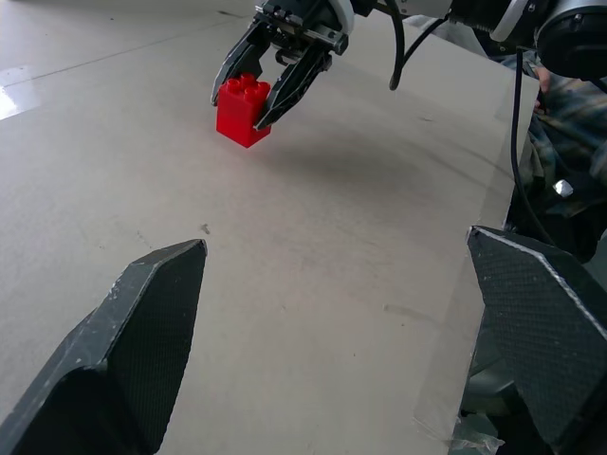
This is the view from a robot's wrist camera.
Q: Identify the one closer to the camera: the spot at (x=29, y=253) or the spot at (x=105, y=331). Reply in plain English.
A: The spot at (x=105, y=331), it seems.
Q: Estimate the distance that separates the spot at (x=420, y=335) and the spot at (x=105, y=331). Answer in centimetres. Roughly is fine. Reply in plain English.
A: About 19 centimeters apart.
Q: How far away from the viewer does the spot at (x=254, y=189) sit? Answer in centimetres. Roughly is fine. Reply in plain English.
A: Depth: 27 centimeters.
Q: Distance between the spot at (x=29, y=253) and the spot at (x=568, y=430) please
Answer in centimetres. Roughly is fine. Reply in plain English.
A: It's about 23 centimeters.
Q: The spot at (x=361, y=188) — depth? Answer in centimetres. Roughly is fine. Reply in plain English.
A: I'd estimate 30 centimeters.
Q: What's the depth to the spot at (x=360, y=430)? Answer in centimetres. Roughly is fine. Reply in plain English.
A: The camera is 17 centimeters from the spot at (x=360, y=430).
